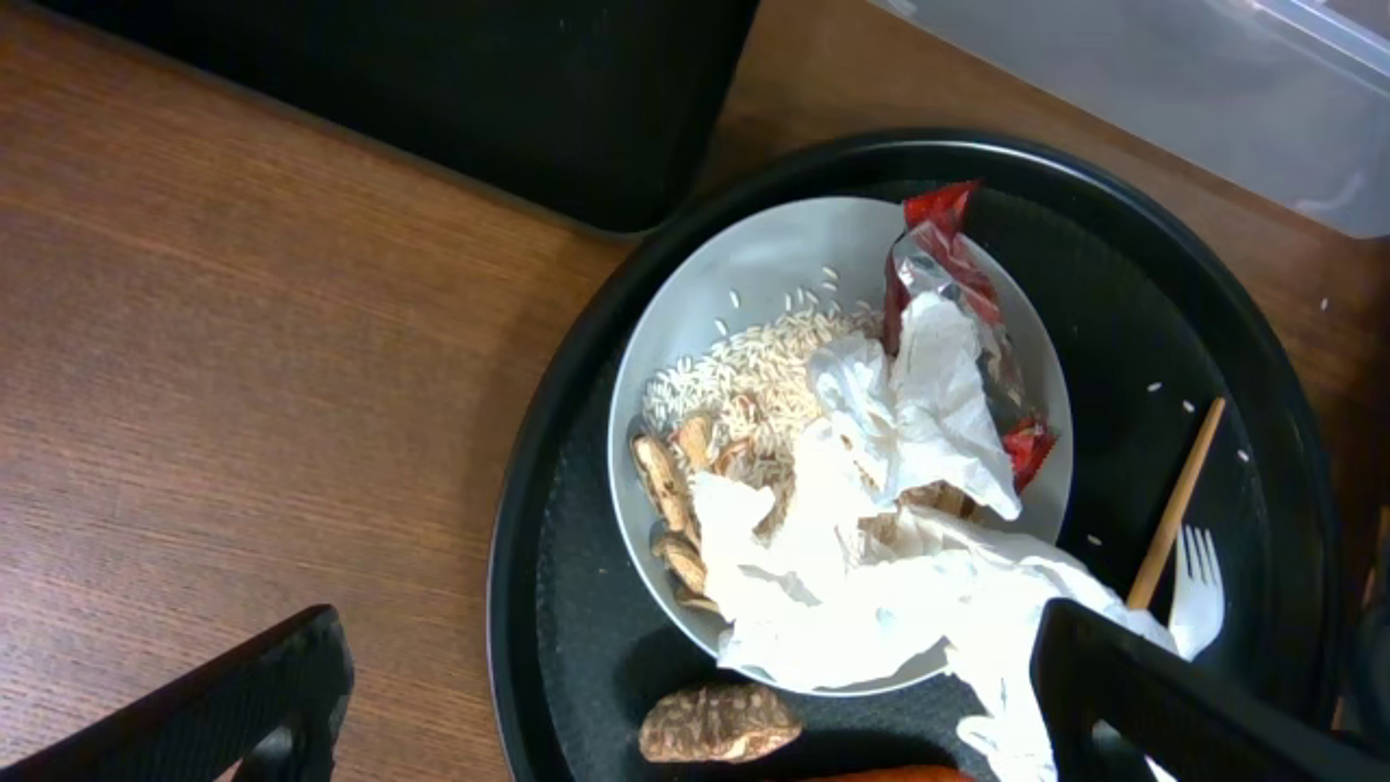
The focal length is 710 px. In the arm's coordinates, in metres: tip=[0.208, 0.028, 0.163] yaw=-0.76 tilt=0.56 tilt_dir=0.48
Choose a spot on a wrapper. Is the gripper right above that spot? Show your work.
Wrapper: pixel (934, 263)
Going straight down, the gripper lands at: (603, 515)
Gap right in the image ≈ 0.115 m
Gap up in the image ≈ 0.093 m
Image right, in the arm's axes = (cos(yaw), sin(yaw)) = (cos(-0.76), sin(-0.76)) = (0.725, -0.689)
Image up, in the arm's axes = (-sin(yaw), cos(yaw)) = (0.689, 0.725)
Move = gap right * image right + gap up * image up = 0.115 * (0.725, -0.689) + 0.093 * (0.689, 0.725) = (0.147, -0.012) m
Target = tip + move = (0.208, 0.028) + (0.147, -0.012) = (0.355, 0.016) m
Length of the move = sqrt(0.147^2 + (-0.012)^2) = 0.147 m
Lined up (within 0.02 m)? 0.147 >= 0.02, so no
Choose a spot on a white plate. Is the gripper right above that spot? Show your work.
White plate: pixel (765, 257)
Going straight down, the gripper lands at: (603, 515)
Gap right in the image ≈ 0.059 m
Gap up in the image ≈ 0.099 m
Image right, in the arm's axes = (cos(yaw), sin(yaw)) = (cos(-0.76), sin(-0.76)) = (0.725, -0.689)
Image up, in the arm's axes = (-sin(yaw), cos(yaw)) = (0.689, 0.725)
Move = gap right * image right + gap up * image up = 0.059 * (0.725, -0.689) + 0.099 * (0.689, 0.725) = (0.111, 0.031) m
Target = tip + move = (0.208, 0.028) + (0.111, 0.031) = (0.319, 0.059) m
Length of the move = sqrt(0.111^2 + 0.031^2) = 0.115 m
Lined up (within 0.02 m)? 0.115 >= 0.02, so no
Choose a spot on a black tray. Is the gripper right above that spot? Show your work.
Black tray: pixel (1152, 316)
Going straight down, the gripper lands at: (603, 515)
Gap right in the image ≈ 0.246 m
Gap up in the image ≈ 0.086 m
Image right, in the arm's axes = (cos(yaw), sin(yaw)) = (cos(-0.76), sin(-0.76)) = (0.725, -0.689)
Image up, in the arm's axes = (-sin(yaw), cos(yaw)) = (0.689, 0.725)
Move = gap right * image right + gap up * image up = 0.246 * (0.725, -0.689) + 0.086 * (0.689, 0.725) = (0.238, -0.107) m
Target = tip + move = (0.208, 0.028) + (0.238, -0.107) = (0.446, -0.079) m
Length of the move = sqrt(0.238^2 + (-0.107)^2) = 0.261 m
Lined up (within 0.02 m)? 0.261 >= 0.02, so no
